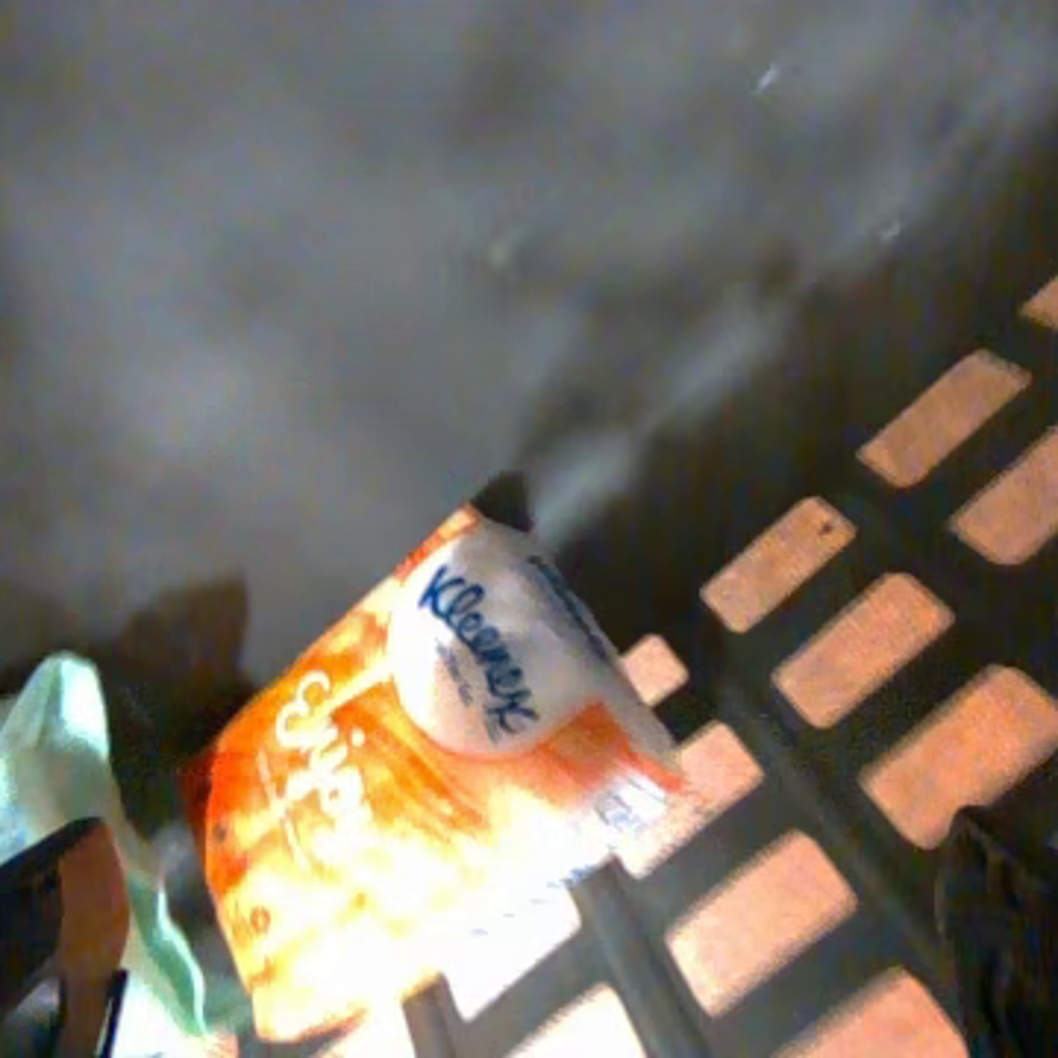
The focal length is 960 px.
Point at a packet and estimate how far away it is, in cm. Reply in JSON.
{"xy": [433, 774], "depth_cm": 14.2}
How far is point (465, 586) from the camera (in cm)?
15.2
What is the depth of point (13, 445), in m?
0.141
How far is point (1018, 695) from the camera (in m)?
0.129
